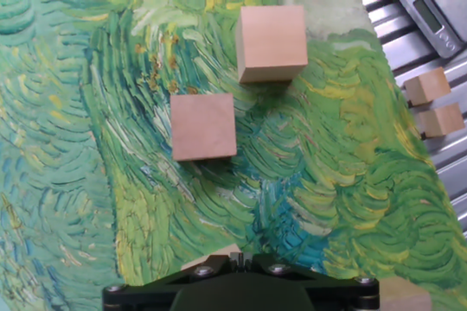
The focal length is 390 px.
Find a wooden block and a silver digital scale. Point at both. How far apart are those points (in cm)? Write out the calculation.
Wooden block: pixel (427, 86), depth ≈ 41.9 cm
Silver digital scale: pixel (450, 20), depth ≈ 43.8 cm
Offset across the image ≈ 8.4 cm
Depth offset = 43.8 - 41.9 = 1.9 cm
Distance = √(offset across the image² + depth offset²) = √(8.4² + 1.9²) = 8.6 cm
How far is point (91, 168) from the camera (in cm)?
39.5
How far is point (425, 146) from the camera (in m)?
0.445
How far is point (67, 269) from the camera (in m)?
0.387
